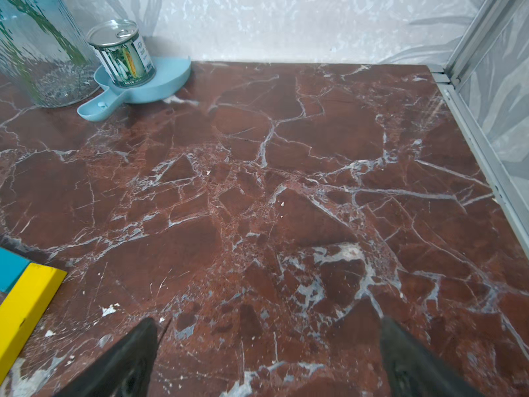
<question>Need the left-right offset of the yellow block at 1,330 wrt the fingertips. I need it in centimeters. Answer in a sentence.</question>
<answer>Relative to the jaws, the side-to-side position of the yellow block at 1,330 is 22.4 cm to the left.</answer>
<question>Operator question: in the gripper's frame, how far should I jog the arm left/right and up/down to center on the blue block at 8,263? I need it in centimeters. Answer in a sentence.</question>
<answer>The alignment correction needed for the blue block at 8,263 in the gripper frame is 25.2 cm to the left and 6.0 cm down.</answer>
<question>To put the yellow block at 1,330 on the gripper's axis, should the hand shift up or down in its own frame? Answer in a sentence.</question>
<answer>For pointing at the yellow block at 1,330, the required vertical shift in the gripper frame is down.</answer>
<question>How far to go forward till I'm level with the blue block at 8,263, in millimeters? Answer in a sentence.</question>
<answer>For the fingertips to be even with the blue block at 8,263, the arm must advance 103 mm.</answer>
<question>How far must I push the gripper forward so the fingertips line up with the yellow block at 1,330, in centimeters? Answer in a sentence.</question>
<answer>Along where the gripper points, the separation between its tips and the yellow block at 1,330 is 5.7 cm.</answer>
